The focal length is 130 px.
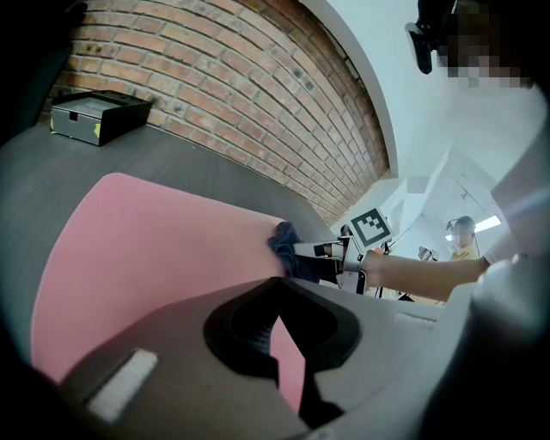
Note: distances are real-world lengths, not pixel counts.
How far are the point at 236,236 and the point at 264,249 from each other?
6.1cm

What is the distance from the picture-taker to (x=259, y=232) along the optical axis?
0.286m

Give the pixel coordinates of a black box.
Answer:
(98, 115)

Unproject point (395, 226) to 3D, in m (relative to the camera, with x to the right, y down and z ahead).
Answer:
(2.714, 0.210, 2.364)

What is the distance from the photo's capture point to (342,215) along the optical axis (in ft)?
4.071

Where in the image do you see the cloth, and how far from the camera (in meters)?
(284,241), 0.272 meters

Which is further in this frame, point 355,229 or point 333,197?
point 333,197

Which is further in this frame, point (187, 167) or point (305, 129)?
point (305, 129)

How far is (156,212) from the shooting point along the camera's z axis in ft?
0.505

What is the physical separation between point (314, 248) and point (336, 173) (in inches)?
29.01

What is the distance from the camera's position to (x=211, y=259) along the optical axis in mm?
170

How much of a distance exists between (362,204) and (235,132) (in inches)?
48.89

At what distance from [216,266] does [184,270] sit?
0.045 meters

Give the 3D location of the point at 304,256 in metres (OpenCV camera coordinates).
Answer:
(0.055, 0.079, 0.252)

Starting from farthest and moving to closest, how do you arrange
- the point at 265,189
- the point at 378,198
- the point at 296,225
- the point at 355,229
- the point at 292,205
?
the point at 378,198 > the point at 292,205 > the point at 265,189 > the point at 296,225 > the point at 355,229

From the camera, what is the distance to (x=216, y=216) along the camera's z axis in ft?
0.776

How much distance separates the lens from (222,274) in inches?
6.43

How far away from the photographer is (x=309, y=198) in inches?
34.68

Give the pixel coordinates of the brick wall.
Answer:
(214, 77)

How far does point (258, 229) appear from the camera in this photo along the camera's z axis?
0.945 ft
